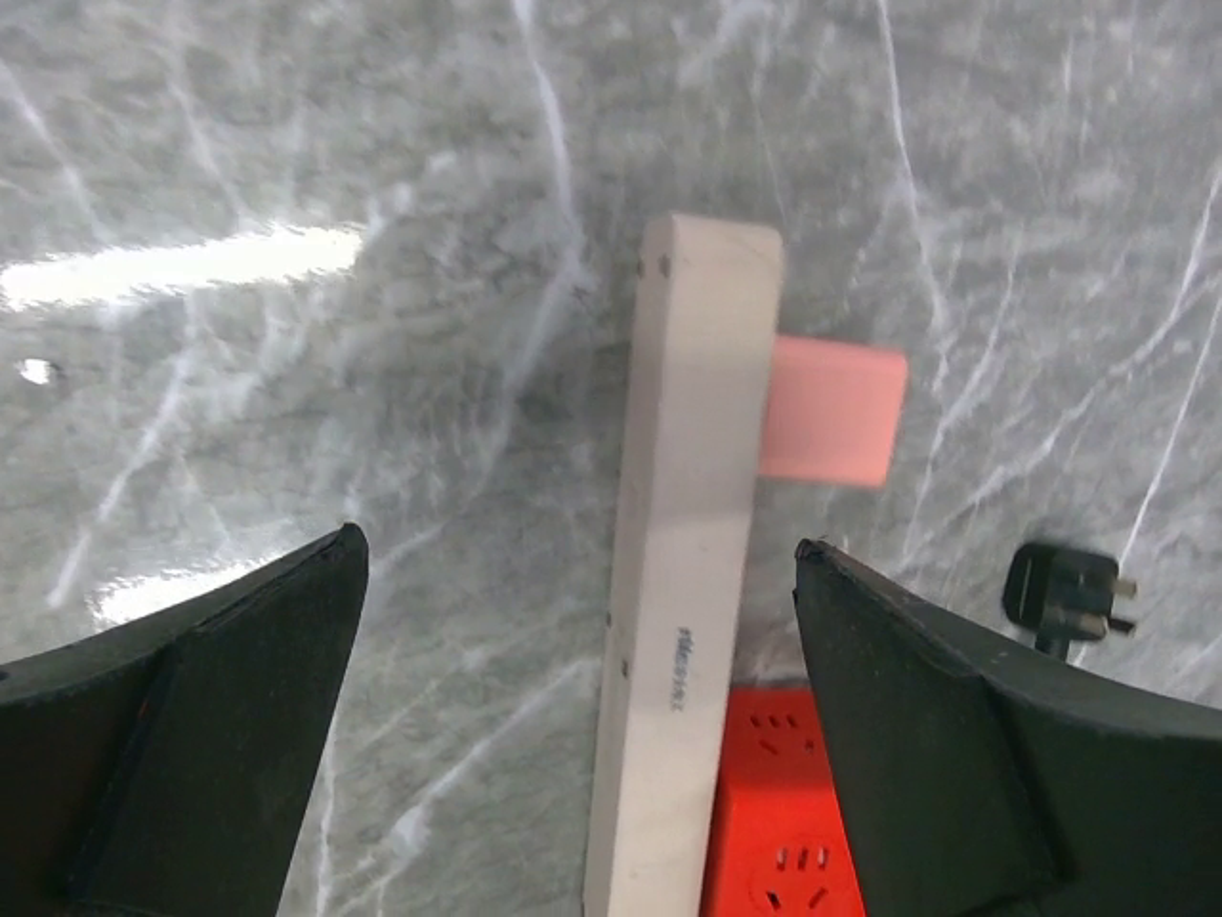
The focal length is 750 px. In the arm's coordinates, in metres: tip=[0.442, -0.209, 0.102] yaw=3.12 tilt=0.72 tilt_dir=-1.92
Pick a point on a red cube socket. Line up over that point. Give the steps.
Red cube socket: pixel (778, 845)
Going straight down, the gripper lands at: (515, 465)
Error right in the picture ≈ 0.066 m
Error up in the picture ≈ -0.104 m
Picture right, in the arm's axes = (cos(yaw), sin(yaw)) = (cos(3.12), sin(3.12)) = (-1.000, 0.022)
Picture up, in the arm's axes = (-sin(yaw), cos(yaw)) = (-0.022, -1.000)
Move = error right * picture right + error up * picture up = 0.066 * (-1.000, 0.022) + (-0.104) * (-0.022, -1.000) = (-0.064, 0.105) m
Target = tip + move = (0.442, -0.209) + (-0.064, 0.105) = (0.378, -0.104) m
Distance to move = sqrt((-0.064)^2 + 0.105^2) = 0.123 m
Lined up before moving (within 0.02 m)? 0.123 >= 0.02, so no
